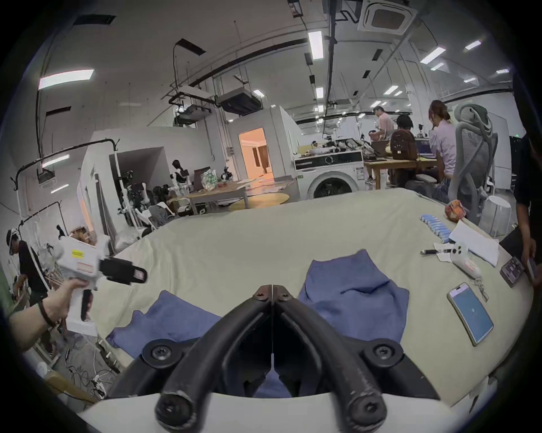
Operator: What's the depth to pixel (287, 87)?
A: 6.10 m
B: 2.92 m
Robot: A
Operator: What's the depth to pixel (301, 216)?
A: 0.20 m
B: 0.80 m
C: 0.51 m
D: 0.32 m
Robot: B
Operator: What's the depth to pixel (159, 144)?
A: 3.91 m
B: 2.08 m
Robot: A
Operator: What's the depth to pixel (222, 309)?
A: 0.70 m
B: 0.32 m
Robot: B
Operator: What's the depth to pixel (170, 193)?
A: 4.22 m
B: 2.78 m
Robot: A
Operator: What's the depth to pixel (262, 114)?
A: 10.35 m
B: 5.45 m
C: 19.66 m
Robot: B
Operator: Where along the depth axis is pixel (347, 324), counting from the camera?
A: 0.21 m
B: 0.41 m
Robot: A
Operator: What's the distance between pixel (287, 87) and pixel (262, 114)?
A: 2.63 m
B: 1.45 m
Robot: A
